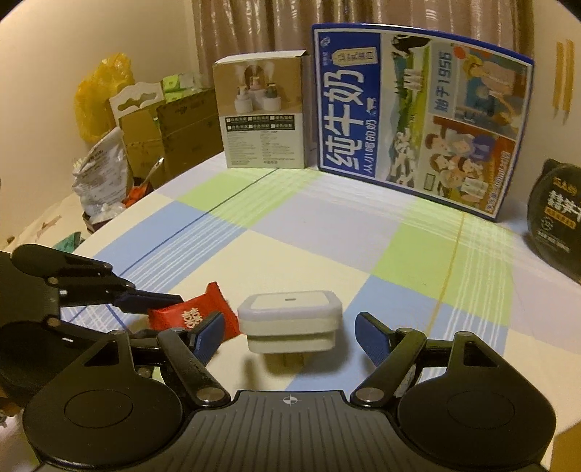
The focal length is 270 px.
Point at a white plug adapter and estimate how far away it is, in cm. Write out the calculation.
Position in the image: (291, 320)
Edges: (239, 326), (341, 319)
Apparent span = √((341 - 239)² + (326 - 319)²) = 102 px
Physical span ≈ 6.0 cm
Distance = focal length · physical span / apparent span = 270 · 6.0 / 102 = 15.9 cm
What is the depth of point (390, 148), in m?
0.32
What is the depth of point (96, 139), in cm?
104.7
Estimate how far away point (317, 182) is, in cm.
38.2
